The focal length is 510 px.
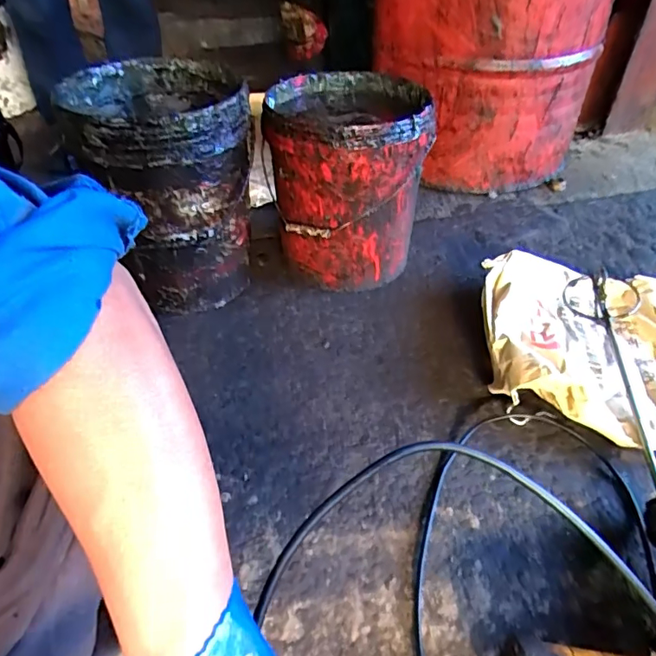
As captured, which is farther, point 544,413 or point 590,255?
point 590,255

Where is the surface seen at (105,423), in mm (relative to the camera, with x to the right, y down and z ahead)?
(-99, 43, 228)

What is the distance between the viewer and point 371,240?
0.973m

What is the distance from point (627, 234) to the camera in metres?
1.219

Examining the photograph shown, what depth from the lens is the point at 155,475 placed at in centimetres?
23.6

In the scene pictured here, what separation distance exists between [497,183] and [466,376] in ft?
2.296

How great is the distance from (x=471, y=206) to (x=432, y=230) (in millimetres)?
136

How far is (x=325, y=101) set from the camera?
104.9 centimetres

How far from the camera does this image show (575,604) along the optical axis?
605 mm

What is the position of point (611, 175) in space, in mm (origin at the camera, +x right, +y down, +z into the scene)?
(819, -442, 1477)

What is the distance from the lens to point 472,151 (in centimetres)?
129.5

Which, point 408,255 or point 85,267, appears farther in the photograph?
point 408,255

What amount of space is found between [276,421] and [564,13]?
1.051 metres

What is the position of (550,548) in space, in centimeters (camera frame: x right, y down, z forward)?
(28.3, 27.9, 64.8)

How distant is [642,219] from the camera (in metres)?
1.269

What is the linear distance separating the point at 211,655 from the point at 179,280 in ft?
2.546

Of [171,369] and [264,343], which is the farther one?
[264,343]

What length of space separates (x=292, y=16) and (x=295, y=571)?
2090 mm

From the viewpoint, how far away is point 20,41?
63.18 inches

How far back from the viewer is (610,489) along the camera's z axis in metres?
0.714

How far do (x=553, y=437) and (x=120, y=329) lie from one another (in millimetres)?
714

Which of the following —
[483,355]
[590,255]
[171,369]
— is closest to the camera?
[171,369]

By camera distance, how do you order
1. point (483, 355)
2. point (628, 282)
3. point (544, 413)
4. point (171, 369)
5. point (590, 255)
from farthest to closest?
point (590, 255), point (628, 282), point (483, 355), point (544, 413), point (171, 369)
